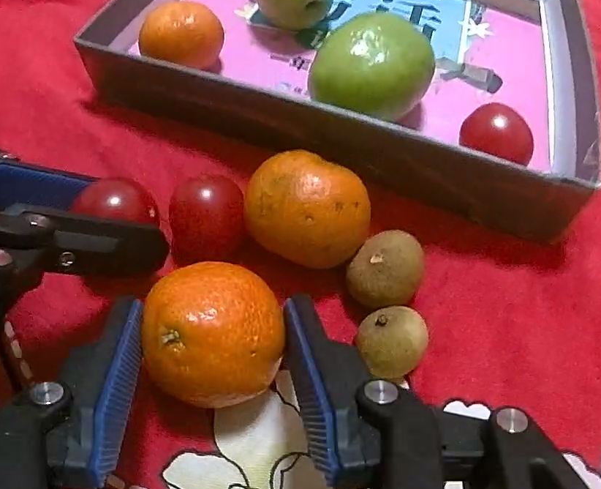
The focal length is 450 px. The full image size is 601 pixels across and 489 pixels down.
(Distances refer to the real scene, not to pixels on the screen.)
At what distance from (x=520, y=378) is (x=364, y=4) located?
199 mm

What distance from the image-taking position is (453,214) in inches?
6.46

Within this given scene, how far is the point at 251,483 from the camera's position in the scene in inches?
4.87

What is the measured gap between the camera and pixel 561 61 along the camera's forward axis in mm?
193

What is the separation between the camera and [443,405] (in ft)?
0.436

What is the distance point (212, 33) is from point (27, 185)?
102 millimetres

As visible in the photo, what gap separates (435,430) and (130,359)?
0.226 ft

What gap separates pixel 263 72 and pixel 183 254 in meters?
0.096

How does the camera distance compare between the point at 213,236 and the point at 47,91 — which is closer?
the point at 213,236

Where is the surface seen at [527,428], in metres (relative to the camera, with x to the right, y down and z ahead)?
(0.045, 0.036, 0.073)

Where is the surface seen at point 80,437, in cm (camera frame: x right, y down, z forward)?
(-3.6, 3.5, 6.6)

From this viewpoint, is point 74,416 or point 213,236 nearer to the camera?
point 74,416

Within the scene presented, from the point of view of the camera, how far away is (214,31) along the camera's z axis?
0.178 meters

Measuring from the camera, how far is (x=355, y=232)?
0.140 metres

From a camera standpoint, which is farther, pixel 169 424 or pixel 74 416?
pixel 169 424

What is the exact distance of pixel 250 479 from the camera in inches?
4.89

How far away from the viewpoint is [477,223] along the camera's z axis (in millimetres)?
162

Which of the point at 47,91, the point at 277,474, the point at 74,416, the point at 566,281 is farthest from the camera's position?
the point at 47,91

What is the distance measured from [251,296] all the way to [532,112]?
0.159 meters

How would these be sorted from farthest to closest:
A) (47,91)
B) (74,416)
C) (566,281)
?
(47,91), (566,281), (74,416)

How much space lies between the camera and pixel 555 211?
0.462 ft

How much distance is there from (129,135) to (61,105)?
1.83 inches

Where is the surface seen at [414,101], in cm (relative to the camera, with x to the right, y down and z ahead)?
(4.5, -5.2, 16.1)
